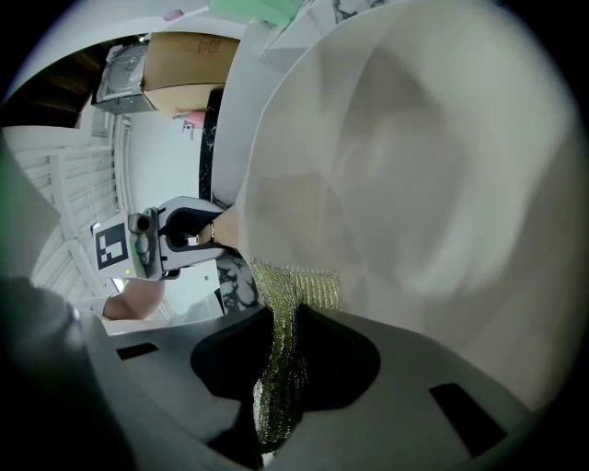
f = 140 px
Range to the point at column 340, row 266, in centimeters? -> 15.3 centimeters
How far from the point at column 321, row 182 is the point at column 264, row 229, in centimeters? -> 8.4 centimeters
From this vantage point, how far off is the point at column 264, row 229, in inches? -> 5.6 inches
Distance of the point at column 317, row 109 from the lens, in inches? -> 4.7 inches
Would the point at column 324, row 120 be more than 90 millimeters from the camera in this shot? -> yep
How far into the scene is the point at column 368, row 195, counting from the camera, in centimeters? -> 13.7 centimeters
